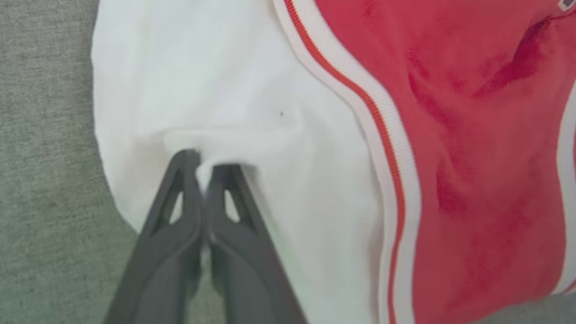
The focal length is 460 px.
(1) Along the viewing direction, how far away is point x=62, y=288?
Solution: approx. 12.8 centimetres
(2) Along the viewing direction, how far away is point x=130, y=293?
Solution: approx. 6.5 centimetres
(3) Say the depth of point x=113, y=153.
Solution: approx. 13.0 centimetres
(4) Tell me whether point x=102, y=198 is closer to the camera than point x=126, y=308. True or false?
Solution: false
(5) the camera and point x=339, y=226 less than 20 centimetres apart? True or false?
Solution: true
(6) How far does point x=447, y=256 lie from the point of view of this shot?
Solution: approx. 16.5 centimetres
